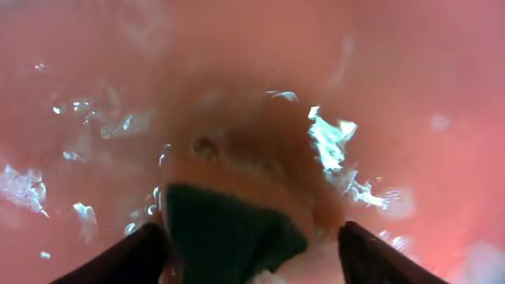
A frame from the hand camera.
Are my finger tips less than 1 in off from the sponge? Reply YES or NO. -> YES.
